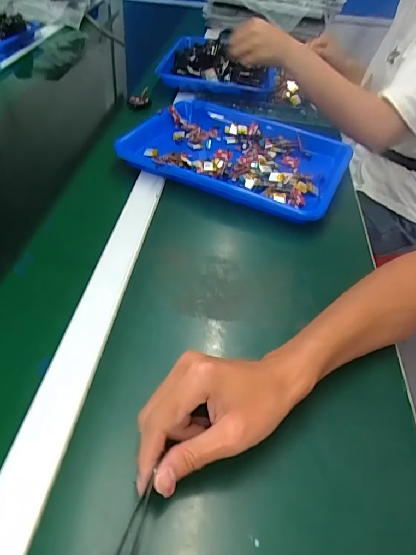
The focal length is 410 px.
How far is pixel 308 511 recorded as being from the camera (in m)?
0.308

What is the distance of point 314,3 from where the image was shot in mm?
1129

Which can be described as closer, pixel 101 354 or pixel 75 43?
pixel 101 354

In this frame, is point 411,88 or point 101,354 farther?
point 411,88

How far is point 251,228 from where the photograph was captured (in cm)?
57.3

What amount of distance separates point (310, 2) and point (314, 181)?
32.30 inches

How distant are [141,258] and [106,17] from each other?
1.332 metres

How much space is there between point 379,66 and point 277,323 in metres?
0.701

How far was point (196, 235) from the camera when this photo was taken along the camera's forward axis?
0.536m

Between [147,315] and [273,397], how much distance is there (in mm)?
164

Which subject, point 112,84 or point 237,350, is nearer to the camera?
point 237,350

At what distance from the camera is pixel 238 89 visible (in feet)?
2.705

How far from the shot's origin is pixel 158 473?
0.284m

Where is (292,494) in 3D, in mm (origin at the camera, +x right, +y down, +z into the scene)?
(65, 168, 316)

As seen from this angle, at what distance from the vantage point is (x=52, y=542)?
0.943 feet

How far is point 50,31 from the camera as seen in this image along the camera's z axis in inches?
44.66

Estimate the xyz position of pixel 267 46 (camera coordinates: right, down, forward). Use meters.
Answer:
(0.103, -0.397, 0.703)

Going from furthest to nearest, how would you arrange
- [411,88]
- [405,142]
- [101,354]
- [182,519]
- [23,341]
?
[405,142]
[411,88]
[23,341]
[101,354]
[182,519]

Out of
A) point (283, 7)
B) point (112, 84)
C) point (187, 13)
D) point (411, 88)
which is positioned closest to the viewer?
point (411, 88)

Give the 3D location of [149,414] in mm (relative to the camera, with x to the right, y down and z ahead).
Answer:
(-43, 100, 298)

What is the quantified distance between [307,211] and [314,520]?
0.366 meters

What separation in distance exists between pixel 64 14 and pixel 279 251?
1.032 metres

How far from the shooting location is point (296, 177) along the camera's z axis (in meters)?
0.618
